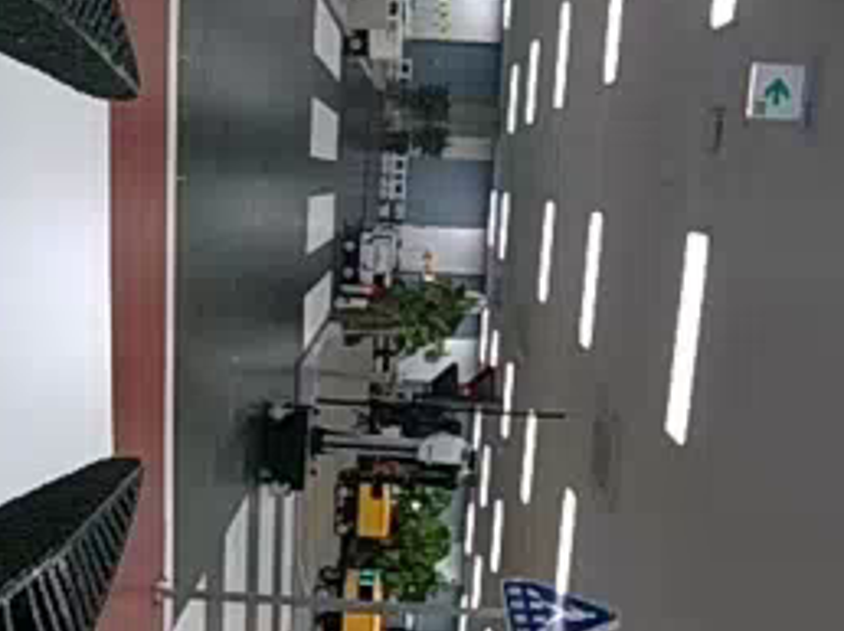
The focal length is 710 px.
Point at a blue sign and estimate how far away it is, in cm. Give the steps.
Pixel: (554, 622)
Edge pixels: (505, 617), (616, 617)
Span in the image = 616 − 505 = 111 px
Real span ≈ 48.2 cm
Depth = focal length × real span / span in the image = 710 × 48.2 / 111 = 308.3 cm
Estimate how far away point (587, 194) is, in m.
6.925
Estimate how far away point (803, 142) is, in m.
3.051
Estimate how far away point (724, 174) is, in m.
3.844
